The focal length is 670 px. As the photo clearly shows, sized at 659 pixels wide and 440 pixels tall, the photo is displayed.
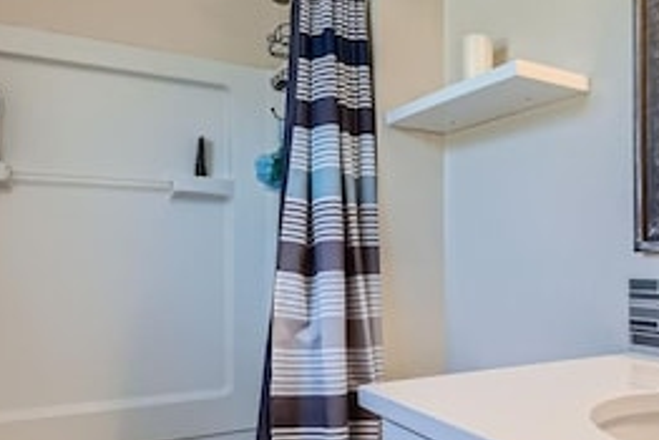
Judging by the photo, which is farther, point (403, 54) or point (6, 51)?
point (6, 51)

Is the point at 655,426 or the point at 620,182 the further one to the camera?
the point at 620,182

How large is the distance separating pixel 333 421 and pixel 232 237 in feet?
3.48

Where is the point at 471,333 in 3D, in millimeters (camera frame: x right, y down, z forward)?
(365, 289, 1666)

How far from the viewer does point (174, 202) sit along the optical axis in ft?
8.16

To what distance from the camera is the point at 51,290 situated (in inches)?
92.7

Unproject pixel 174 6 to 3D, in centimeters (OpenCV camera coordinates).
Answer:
(-48, -72, 256)

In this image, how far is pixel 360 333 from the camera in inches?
65.6

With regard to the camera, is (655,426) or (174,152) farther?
(174,152)

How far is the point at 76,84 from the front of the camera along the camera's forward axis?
2.40 m

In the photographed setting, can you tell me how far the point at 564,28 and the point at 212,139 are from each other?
4.78 feet

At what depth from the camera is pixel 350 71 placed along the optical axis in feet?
5.76

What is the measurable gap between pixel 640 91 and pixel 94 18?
1.88 metres

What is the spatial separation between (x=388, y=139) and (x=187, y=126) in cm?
95

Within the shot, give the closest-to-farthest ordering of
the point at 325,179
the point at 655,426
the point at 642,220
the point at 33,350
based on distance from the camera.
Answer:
the point at 655,426
the point at 642,220
the point at 325,179
the point at 33,350

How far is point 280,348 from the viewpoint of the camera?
1.64 m

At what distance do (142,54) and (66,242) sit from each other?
0.65 metres

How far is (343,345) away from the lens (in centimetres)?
163

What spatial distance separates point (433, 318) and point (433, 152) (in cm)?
45

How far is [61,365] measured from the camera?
2.35 meters

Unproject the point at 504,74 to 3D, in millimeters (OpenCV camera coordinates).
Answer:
(346, -287, 1290)

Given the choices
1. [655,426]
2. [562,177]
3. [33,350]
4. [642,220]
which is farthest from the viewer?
[33,350]

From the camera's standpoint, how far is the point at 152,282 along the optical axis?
2.45 metres
